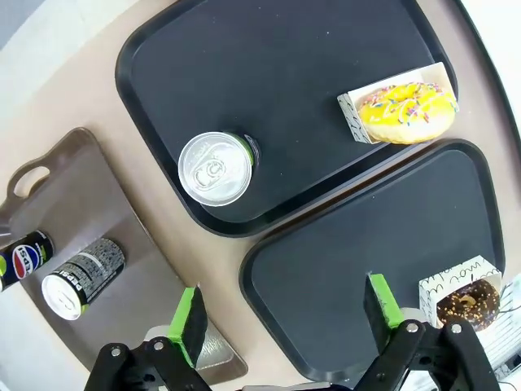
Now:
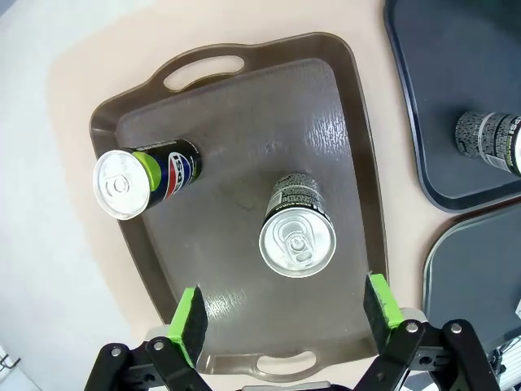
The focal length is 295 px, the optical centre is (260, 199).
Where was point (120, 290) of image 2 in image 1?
[54, 343]
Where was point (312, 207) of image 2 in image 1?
[59, 273]
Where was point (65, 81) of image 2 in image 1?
out of view
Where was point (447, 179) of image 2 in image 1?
[230, 205]
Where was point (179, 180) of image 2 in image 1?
[26, 263]
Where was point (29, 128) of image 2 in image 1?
out of view
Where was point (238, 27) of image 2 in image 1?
[42, 140]
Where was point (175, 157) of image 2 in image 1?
[20, 249]
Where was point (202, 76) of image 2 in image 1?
[34, 183]
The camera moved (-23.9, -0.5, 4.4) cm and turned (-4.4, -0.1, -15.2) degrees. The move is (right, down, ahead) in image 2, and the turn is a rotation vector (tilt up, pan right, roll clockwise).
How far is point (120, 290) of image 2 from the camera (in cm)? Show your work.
In image 1: (54, 343)
Lens distortion: too large to triangulate
Estimated depth ≈ 38.7 cm
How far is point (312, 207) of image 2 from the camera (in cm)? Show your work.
In image 1: (59, 273)
Lens distortion: too large to triangulate
Estimated depth ≈ 19.3 cm
